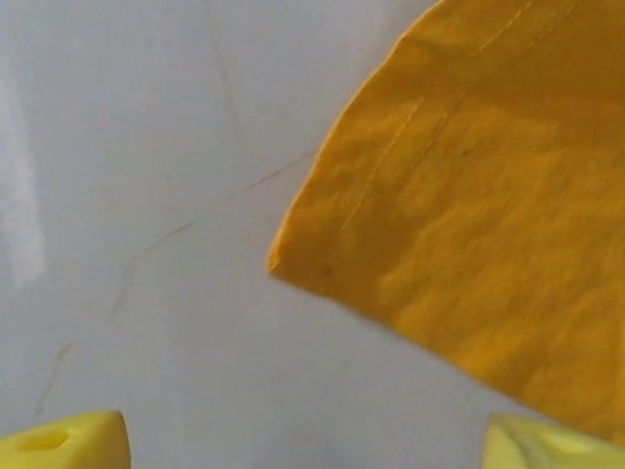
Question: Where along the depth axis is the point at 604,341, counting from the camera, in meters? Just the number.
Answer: 0.162

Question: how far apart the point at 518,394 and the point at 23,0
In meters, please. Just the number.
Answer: 0.153

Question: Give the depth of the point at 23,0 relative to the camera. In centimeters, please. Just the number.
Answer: 11.9

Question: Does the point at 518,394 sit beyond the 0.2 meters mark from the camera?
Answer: No

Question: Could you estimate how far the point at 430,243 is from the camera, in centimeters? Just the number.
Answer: 14.5

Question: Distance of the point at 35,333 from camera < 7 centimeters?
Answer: No

